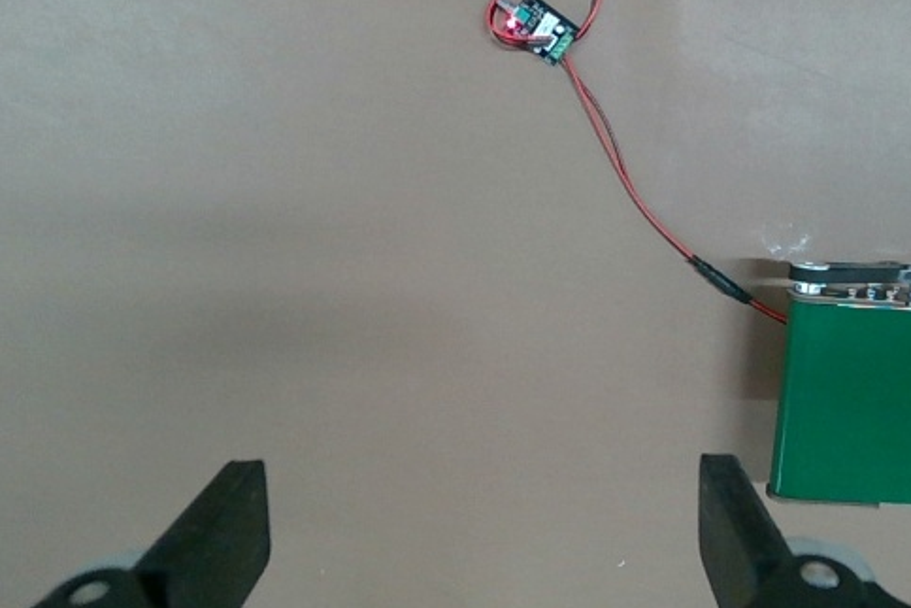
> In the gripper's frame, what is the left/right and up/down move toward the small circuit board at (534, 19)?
Right 10 millimetres, up 163 millimetres
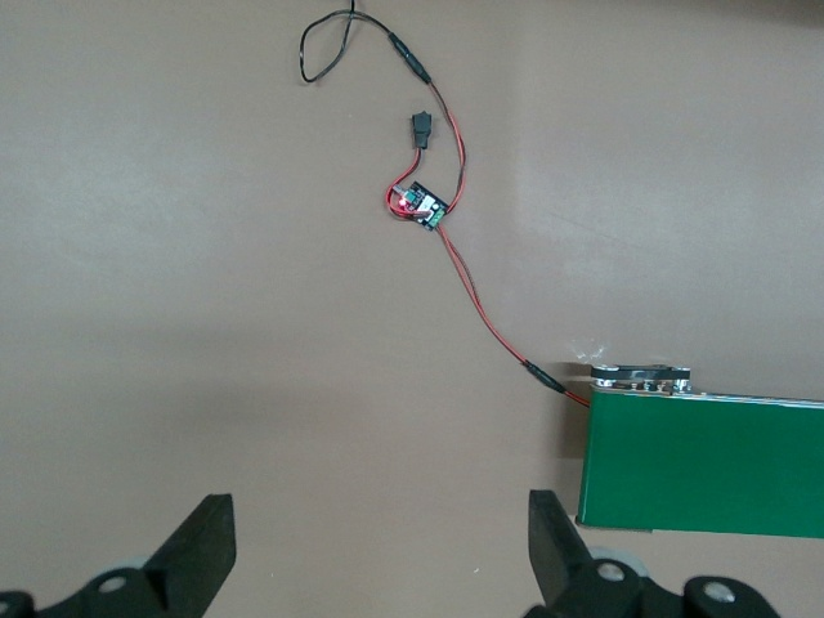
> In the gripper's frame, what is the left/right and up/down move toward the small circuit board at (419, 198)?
Right 13 millimetres, up 157 millimetres
